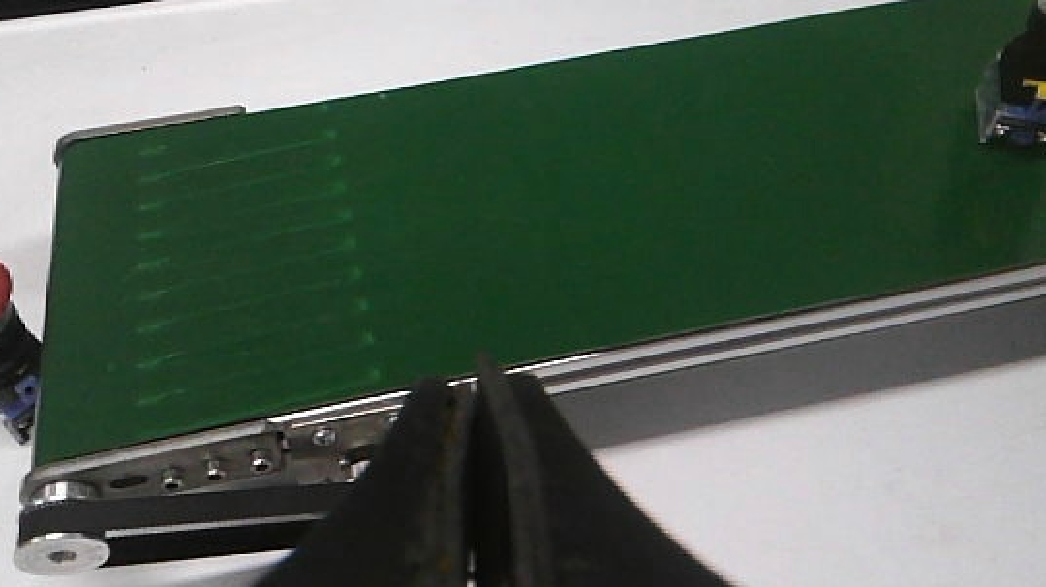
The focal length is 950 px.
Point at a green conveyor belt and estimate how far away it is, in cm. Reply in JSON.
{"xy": [308, 254], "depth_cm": 35.6}
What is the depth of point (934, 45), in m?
0.417
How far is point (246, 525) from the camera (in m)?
0.315
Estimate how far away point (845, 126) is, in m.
0.388
